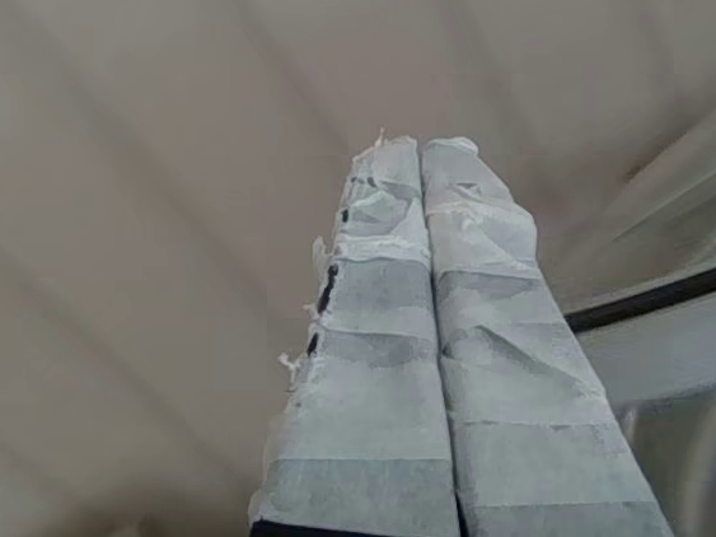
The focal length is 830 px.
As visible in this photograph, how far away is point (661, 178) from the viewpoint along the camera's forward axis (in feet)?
1.32

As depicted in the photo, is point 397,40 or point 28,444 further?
point 28,444

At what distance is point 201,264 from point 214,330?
0.131 ft

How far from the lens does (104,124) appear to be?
324mm

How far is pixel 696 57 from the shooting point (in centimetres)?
38.5

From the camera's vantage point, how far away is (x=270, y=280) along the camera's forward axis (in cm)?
39.4

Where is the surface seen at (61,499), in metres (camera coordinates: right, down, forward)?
(-0.155, 0.121, 0.439)

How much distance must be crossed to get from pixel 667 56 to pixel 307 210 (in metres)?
0.18

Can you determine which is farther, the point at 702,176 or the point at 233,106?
the point at 702,176

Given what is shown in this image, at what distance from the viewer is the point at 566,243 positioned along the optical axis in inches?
16.94

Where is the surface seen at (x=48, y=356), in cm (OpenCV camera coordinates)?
(-14.3, 4.0, 38.3)

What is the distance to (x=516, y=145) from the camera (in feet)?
1.27

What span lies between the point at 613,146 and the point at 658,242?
0.168 feet

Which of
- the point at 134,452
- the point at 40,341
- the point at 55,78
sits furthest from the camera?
the point at 134,452

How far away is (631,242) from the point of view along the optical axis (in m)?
0.41

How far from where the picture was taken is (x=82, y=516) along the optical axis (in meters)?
0.45

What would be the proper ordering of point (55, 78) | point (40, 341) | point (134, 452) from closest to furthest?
point (55, 78) → point (40, 341) → point (134, 452)

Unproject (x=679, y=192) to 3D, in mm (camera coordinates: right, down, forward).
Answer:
(154, -37, 395)

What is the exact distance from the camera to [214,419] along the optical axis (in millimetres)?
436

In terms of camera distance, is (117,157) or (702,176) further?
(702,176)

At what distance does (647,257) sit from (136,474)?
0.936 ft

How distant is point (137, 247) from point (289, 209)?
6.9 centimetres

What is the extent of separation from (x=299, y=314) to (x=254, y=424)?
74mm
